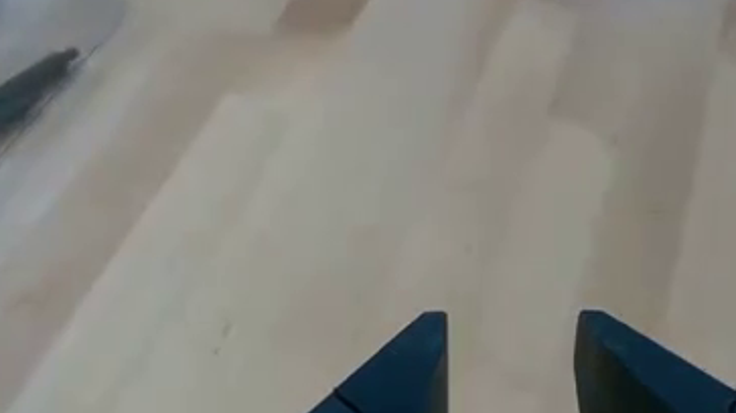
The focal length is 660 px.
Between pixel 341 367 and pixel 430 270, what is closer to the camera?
pixel 341 367

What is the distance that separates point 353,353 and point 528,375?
0.287 ft

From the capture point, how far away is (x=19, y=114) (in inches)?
16.31

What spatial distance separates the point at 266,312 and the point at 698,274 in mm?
233

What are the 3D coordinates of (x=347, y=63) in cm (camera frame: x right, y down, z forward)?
(-1.1, -9.1, 42.9)

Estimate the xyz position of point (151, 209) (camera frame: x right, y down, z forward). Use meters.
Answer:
(-0.117, 0.002, 0.376)

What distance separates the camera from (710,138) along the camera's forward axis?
0.390 meters

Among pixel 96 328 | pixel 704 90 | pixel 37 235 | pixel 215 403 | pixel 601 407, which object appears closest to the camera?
pixel 601 407

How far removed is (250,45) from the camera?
44.0 cm

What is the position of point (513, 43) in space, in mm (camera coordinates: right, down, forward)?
(98, -109, 435)

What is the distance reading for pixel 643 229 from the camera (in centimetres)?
35.7

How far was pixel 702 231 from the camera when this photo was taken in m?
0.355

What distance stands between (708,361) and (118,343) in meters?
0.297

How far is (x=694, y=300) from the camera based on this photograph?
1.093 ft

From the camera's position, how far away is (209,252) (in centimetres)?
36.1

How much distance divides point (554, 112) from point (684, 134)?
8.2 centimetres

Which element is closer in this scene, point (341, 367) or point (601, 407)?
point (601, 407)

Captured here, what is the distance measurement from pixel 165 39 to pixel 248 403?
0.815 feet

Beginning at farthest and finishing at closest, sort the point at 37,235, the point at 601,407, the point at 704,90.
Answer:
the point at 704,90 → the point at 37,235 → the point at 601,407

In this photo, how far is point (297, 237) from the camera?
0.363m

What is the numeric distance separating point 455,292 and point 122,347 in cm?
16.7

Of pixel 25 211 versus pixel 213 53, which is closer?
pixel 25 211

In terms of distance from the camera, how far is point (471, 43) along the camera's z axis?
1.431 feet
